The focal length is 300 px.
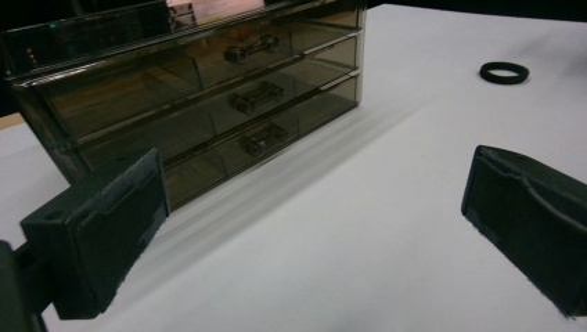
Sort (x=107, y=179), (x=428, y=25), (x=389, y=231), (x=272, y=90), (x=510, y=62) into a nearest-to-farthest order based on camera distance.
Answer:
(x=107, y=179) → (x=389, y=231) → (x=272, y=90) → (x=510, y=62) → (x=428, y=25)

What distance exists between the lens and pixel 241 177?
226mm

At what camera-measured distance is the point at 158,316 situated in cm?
14.7

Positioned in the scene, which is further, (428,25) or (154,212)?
(428,25)

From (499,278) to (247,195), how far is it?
0.153 metres

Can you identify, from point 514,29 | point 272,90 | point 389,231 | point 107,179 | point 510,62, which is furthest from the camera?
point 514,29

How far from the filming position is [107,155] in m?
0.158

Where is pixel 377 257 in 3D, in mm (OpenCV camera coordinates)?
(46, 50, 164)

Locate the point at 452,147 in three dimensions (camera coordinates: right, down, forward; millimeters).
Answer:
(125, -15, 236)

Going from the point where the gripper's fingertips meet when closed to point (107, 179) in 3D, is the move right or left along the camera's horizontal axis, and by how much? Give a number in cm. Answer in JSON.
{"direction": "left", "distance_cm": 5.2}

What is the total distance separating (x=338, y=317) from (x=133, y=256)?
104 millimetres

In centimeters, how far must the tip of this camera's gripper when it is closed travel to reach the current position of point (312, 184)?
10.3

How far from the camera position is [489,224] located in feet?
0.255

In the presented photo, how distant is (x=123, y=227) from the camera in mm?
67

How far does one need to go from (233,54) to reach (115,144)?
0.083m

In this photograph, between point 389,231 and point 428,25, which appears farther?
point 428,25

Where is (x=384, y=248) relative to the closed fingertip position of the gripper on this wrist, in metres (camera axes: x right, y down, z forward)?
(0.041, 0.044, 0.056)

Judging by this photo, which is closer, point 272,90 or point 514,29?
point 272,90

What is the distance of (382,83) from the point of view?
13.19 inches

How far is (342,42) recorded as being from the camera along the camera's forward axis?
244 millimetres

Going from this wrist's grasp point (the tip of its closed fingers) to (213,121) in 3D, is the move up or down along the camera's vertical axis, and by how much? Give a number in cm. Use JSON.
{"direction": "up", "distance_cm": 3.1}

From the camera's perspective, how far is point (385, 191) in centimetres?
20.3

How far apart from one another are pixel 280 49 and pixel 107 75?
0.108 meters

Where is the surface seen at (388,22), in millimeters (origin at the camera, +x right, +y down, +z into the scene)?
(166, -252, 525)

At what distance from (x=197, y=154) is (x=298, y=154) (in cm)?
8.2

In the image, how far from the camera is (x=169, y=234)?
7.38 inches

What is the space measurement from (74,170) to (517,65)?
16.18 inches
